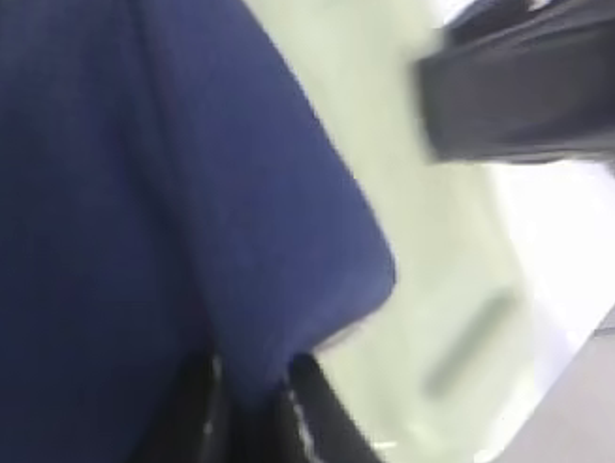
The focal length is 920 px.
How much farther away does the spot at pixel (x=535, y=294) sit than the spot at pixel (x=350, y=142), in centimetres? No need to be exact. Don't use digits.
Eight centimetres
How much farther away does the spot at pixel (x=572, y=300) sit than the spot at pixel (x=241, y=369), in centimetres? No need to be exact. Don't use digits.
Fifty-four centimetres
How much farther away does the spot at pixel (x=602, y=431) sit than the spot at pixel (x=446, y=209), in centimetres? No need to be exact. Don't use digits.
Seventy-five centimetres
